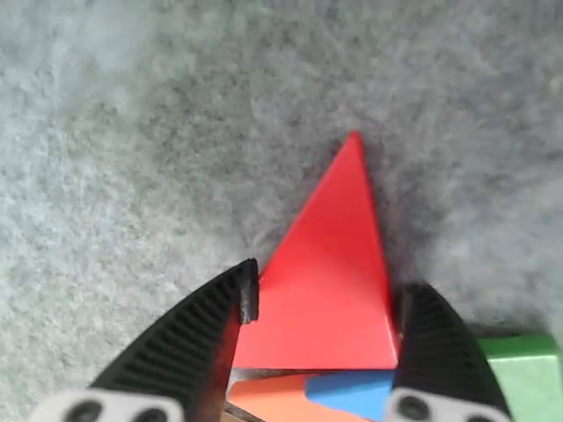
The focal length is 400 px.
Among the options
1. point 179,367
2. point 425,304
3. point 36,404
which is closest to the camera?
point 179,367

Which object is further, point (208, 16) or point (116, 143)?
point (116, 143)

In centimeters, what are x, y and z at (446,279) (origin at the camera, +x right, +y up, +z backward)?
(4.4, -1.9, -11.4)

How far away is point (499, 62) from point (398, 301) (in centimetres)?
6.7

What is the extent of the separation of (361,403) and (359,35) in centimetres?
10.6

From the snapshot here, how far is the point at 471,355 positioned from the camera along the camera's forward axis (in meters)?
0.087

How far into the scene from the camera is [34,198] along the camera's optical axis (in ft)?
0.456

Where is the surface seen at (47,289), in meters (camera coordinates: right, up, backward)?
(-0.094, -0.030, -0.155)

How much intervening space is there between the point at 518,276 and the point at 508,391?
0.110ft

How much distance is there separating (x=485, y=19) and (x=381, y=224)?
5.5cm

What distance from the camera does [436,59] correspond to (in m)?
0.094

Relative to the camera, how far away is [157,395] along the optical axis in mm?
76

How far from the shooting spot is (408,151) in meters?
0.103

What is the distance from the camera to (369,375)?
0.405 feet

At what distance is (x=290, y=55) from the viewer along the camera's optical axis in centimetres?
10.1

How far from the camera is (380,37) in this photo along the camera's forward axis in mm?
95

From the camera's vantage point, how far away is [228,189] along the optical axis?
0.120 m

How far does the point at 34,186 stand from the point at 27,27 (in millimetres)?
51

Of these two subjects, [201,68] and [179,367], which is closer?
[179,367]

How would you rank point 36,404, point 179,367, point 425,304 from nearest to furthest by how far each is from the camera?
point 179,367 < point 425,304 < point 36,404

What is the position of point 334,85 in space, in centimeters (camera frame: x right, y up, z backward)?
(1.1, 3.2, -10.2)
